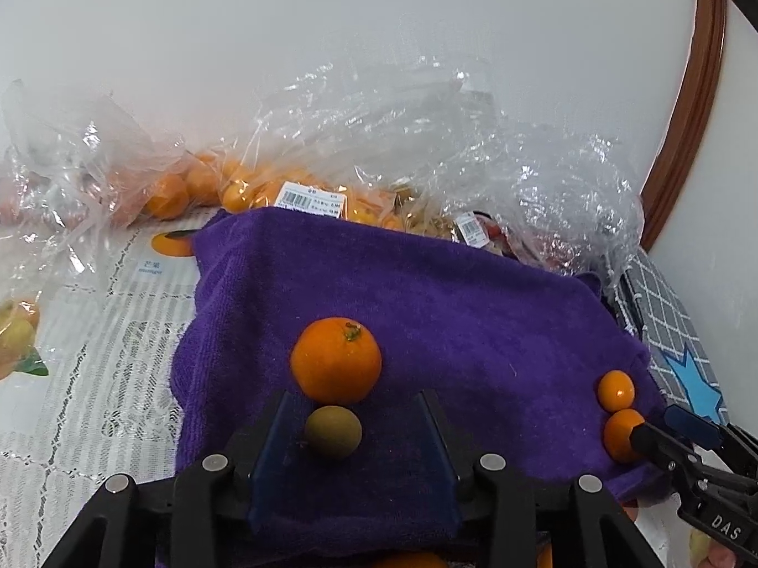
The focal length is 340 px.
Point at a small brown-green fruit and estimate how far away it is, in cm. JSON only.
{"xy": [332, 431], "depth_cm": 13.1}
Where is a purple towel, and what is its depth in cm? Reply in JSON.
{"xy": [442, 309], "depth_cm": 24.9}
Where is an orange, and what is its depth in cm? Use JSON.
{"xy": [335, 360], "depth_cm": 14.6}
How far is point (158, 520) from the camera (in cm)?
6.2
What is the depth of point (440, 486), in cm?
7.9
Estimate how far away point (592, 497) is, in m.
0.057
